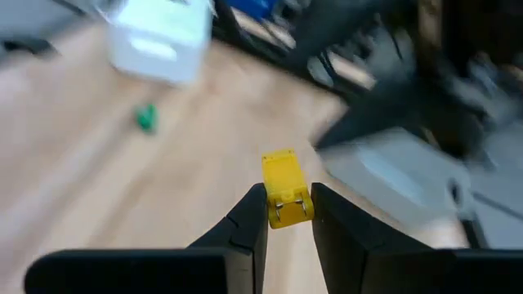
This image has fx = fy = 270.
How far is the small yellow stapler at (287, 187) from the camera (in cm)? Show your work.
Real size ≈ 1.5 cm
Opposite edges: (266, 192), (305, 183)
Apparent size = √((305 - 266)² + (192 - 183)²) = 40 px
Distance from the camera = focal length · real size / apparent size = 270 · 1.5 / 40 = 10.1 cm
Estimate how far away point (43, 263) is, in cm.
3.5
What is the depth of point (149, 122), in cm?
34.5
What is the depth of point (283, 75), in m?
0.56
